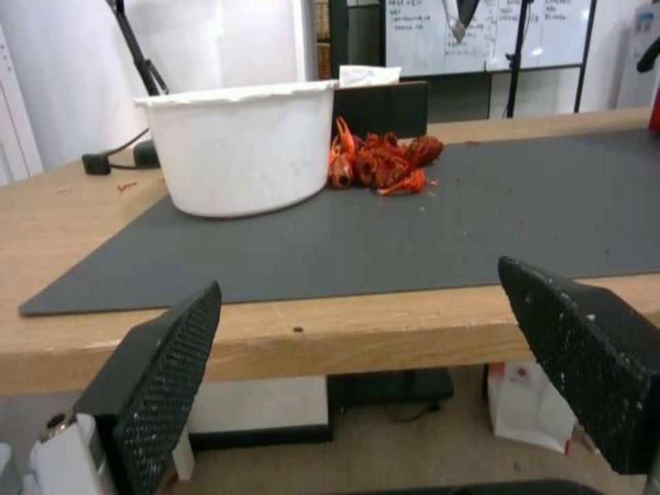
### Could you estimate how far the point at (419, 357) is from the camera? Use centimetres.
Its depth is about 19.1 centimetres.

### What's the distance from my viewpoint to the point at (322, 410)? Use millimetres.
1103 millimetres, roughly.

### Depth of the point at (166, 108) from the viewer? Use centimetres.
Estimated at 30.4 centimetres.

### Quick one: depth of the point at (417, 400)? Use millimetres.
The point at (417, 400) sits about 1180 millimetres away.

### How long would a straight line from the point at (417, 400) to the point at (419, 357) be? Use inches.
About 42.6 inches apart.

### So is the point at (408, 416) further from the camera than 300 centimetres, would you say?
no

